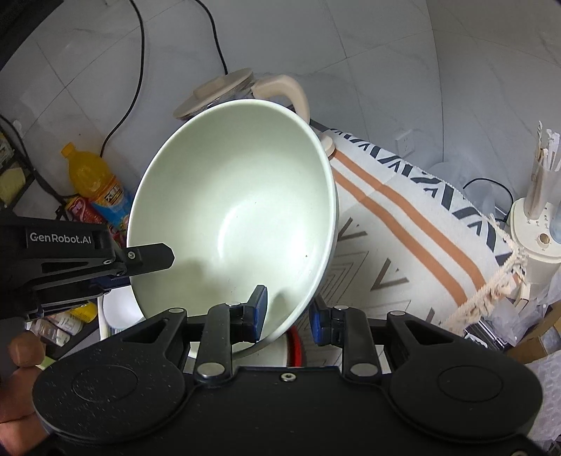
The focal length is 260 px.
(1) How much distance separates the camera from the bowl near (238, 196)?
A. 128mm
B. 267mm
C. 386mm
D. 185mm
Solution: D. 185mm
(2) ok so the point at (488, 161) and the striped cloth near (421, 218), which one is further away from the camera in this shot
A. the point at (488, 161)
B. the striped cloth near (421, 218)
Solution: A. the point at (488, 161)
(3) Which one is farther, camera-wise: the point at (416, 164) or the point at (286, 273)?
A. the point at (416, 164)
B. the point at (286, 273)
Solution: A. the point at (416, 164)
